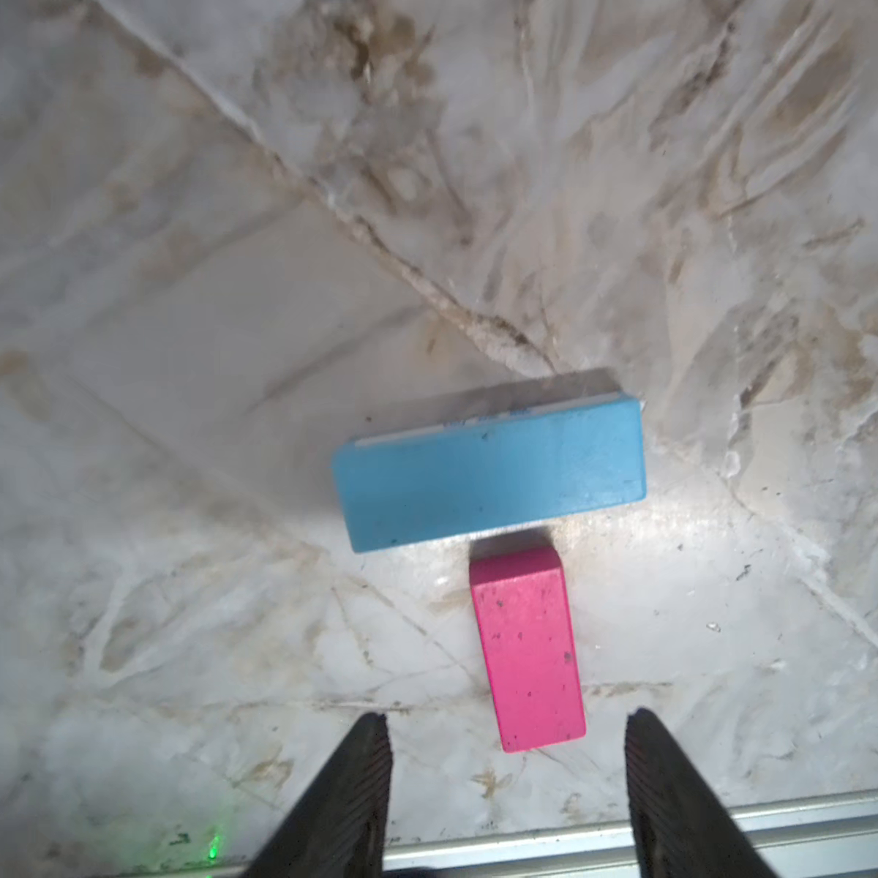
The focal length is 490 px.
- would 3 centimeters of forward travel leave the gripper short of the pink block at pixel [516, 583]
Return JSON.
- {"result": true}
- By how much, and which way, is the pink block off to the side of the gripper, in centimeters? Return JSON. Use signs: + is left.
- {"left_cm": -0.2}
